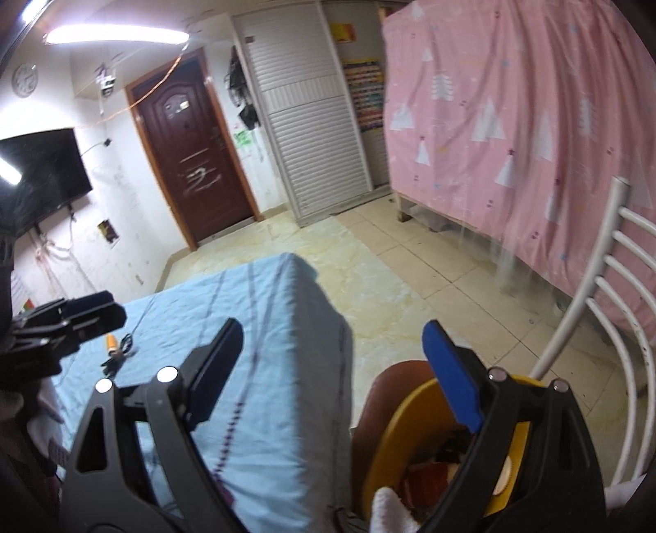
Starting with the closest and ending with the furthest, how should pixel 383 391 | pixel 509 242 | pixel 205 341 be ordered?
pixel 205 341
pixel 383 391
pixel 509 242

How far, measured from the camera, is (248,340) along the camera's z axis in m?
0.238

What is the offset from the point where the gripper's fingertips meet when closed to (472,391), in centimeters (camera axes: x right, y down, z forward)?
(4.3, 0.6, -6.6)

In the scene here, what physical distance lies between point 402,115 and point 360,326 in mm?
1260

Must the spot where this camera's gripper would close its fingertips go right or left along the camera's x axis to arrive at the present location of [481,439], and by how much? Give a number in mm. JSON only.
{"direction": "right", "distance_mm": 36}

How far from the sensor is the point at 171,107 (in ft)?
6.063

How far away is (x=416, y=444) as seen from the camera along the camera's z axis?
0.305m

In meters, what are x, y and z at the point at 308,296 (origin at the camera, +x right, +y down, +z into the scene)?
(-0.032, 0.049, 0.323)

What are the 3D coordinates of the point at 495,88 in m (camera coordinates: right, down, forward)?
(0.715, -0.750, 0.744)

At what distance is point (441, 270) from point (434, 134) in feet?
2.501

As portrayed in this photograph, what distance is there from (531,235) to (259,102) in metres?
1.947

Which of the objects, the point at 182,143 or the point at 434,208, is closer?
the point at 434,208

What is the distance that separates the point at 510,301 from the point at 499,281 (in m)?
0.121

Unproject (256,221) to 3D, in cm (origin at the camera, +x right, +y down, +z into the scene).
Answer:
(-83.5, -41.3, 267.5)

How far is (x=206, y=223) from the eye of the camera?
2.531 m

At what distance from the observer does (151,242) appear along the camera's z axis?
6.958 ft

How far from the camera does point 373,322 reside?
1.170m

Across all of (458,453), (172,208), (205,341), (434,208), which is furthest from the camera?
(172,208)

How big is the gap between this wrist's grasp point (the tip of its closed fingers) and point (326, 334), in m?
0.217

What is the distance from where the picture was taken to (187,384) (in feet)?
0.212

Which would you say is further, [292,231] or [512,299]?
[292,231]

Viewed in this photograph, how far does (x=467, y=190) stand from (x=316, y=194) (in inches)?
52.63

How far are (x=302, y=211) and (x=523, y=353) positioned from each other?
6.336 ft

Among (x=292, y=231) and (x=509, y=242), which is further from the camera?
(x=292, y=231)

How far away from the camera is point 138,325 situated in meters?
0.309

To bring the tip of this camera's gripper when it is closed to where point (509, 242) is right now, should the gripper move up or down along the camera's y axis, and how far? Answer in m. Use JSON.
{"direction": "up", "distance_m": 0.107}

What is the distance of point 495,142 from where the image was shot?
868 millimetres
